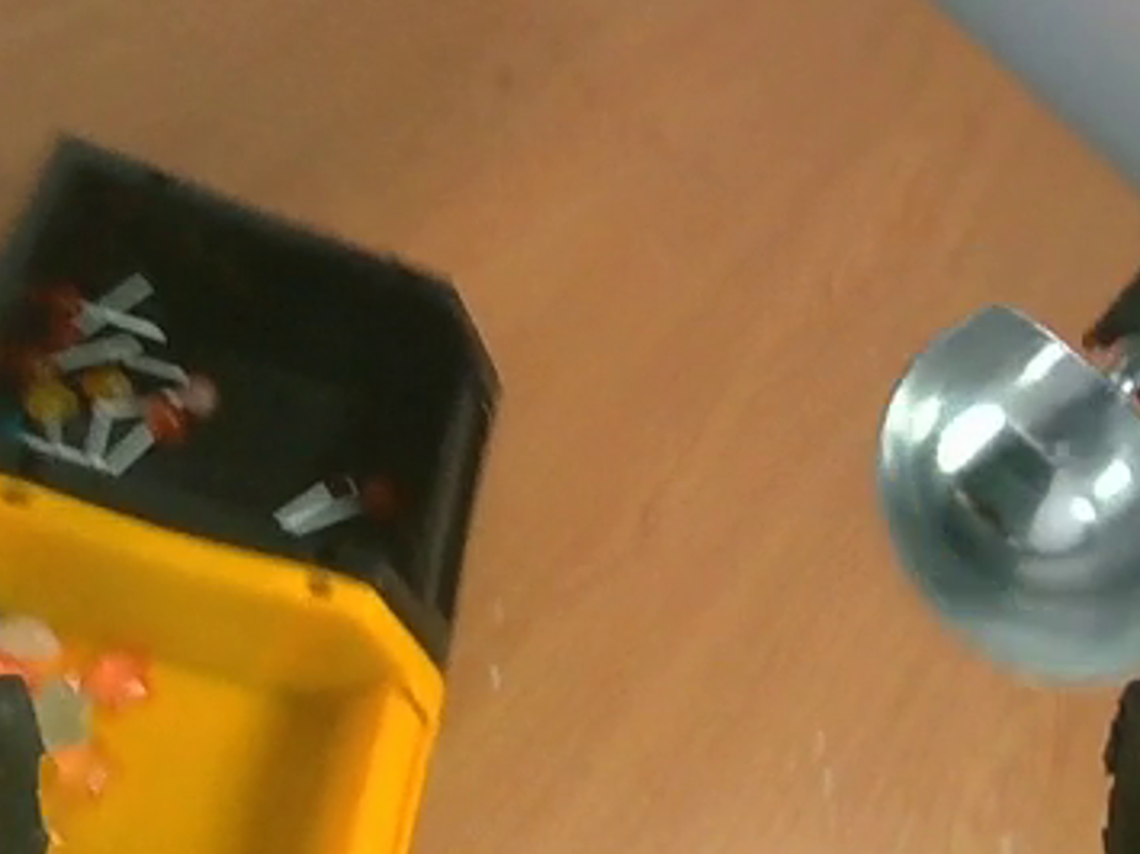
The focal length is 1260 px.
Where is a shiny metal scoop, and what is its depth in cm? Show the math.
Pixel: (1048, 518)
Opposite edges: (994, 308), (1087, 679)
Apparent span = sqrt((1087 - 994)^2 + (679 - 308)^2) = 382 px
Physical span: about 7.3 cm
Distance = focal length * physical span / apparent span = 1260 * 7.3 / 382 = 24.1 cm
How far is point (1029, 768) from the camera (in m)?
0.540
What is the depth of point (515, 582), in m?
0.482
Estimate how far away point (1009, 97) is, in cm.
81.8
